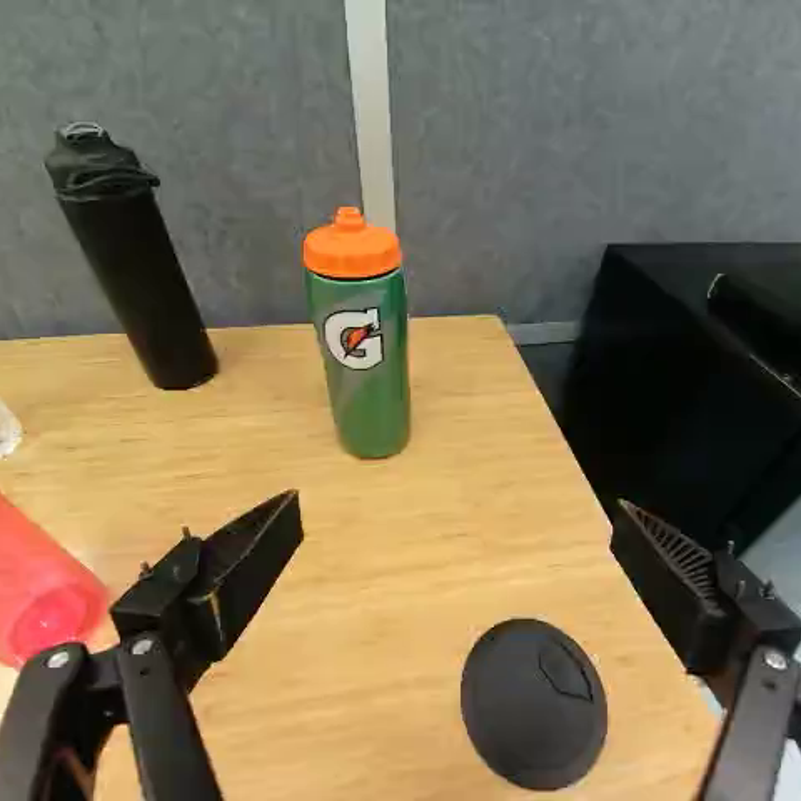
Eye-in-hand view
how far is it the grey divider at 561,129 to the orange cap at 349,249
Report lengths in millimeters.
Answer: approximately 406 mm
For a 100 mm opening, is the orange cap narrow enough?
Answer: yep
